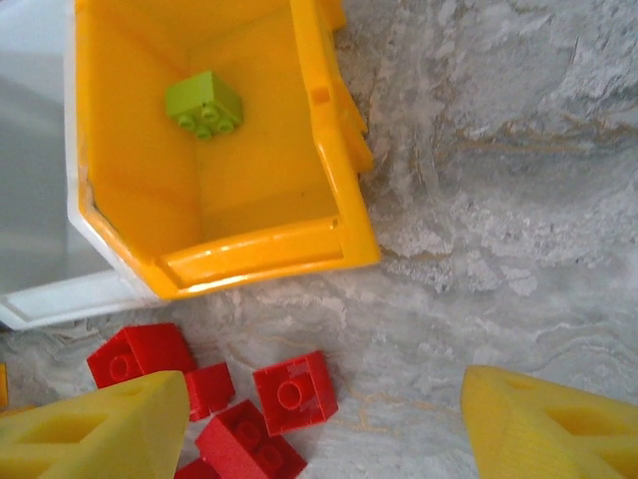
One statement says the white bin @ [43, 264] is right of the image centre; another says it is left. Which should be accepted, the first or the second?
The second.
Does the part of the white bin @ [43, 264] lie within pixel columns width / 2 to width?
No.
